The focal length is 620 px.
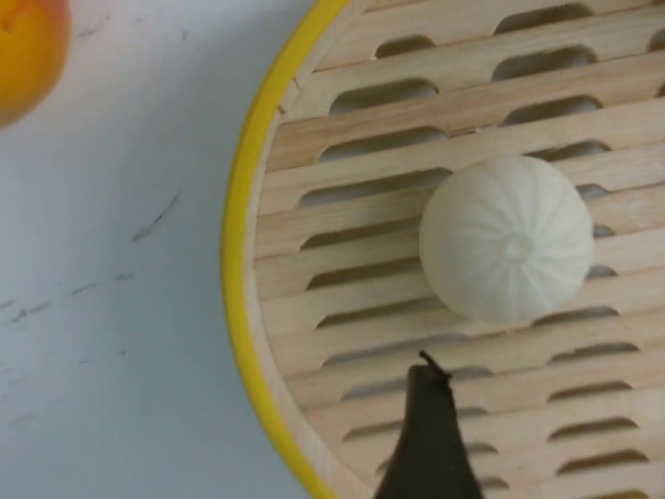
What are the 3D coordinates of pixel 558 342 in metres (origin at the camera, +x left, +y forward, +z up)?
(-0.077, 0.213, -0.032)

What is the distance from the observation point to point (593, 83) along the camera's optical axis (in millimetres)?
202

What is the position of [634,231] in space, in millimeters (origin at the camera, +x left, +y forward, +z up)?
(-99, 205, 6)

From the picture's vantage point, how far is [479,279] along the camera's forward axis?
176 mm

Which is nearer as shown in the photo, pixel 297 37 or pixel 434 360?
pixel 297 37

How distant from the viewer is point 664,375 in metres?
0.213

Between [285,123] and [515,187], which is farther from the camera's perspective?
[285,123]

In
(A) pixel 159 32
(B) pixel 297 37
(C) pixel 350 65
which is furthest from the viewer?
(A) pixel 159 32

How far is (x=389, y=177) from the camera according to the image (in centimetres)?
20.6

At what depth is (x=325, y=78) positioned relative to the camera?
197 millimetres

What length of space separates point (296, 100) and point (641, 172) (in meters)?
0.114

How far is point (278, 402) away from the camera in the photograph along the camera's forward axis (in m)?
0.196

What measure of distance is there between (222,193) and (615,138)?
5.43 inches

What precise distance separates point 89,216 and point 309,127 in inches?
3.72

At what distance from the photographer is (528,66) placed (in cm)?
20.5

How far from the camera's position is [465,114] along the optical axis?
205 millimetres

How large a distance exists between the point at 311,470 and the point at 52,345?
121 mm

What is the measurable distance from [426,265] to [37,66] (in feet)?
0.420

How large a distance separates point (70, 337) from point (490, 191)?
0.553 ft

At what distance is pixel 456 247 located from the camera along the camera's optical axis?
0.579 feet

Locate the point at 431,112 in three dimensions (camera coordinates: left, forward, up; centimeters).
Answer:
(-3.3, 20.5, 4.5)

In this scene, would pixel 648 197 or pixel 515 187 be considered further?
pixel 648 197

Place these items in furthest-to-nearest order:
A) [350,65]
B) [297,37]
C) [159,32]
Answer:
[159,32] > [350,65] > [297,37]
